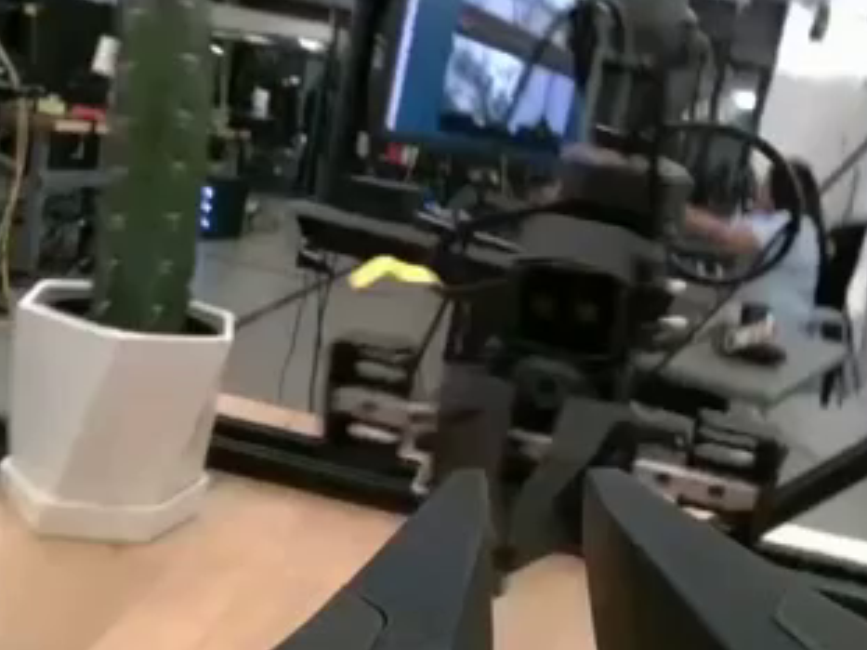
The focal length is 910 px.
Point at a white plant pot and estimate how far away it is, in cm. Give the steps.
Location: (115, 389)
Opposite edges: (11, 398), (209, 433)
Size in the image = sqrt((209 - 11)**2 + (433 - 398)**2) = 201 px
True size ~ 12.2 cm
Depth = focal length * true size / size in the image = 910 * 12.2 / 201 = 55.2 cm
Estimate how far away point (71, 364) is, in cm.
53.3
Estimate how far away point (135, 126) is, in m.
0.544
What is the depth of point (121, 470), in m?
0.557
